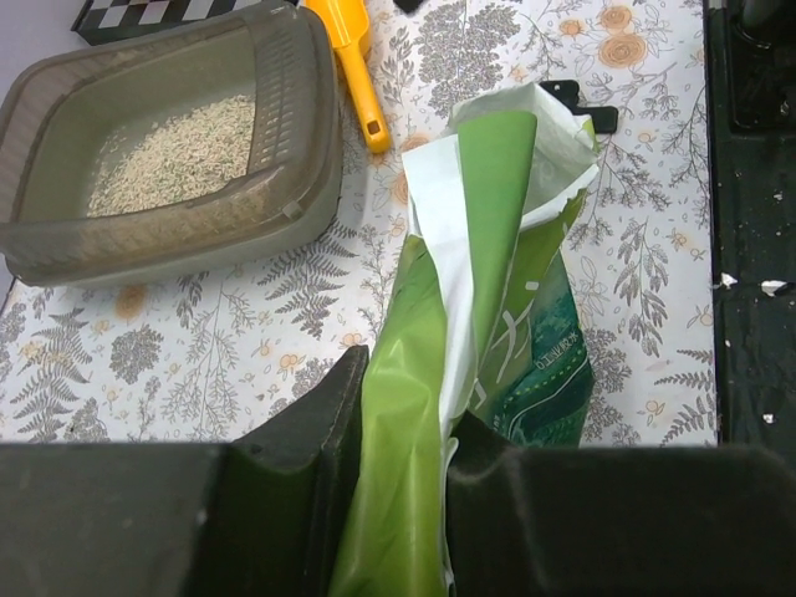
Prompt: Is the claim 'the litter box at pixel x=266, y=52 is not on the right side of the photo' correct?
Response: yes

Prompt: If you counted objects on each side of the photo's vertical midline, which side's count, left or right, would leave out the litter box at pixel x=266, y=52?
Response: right

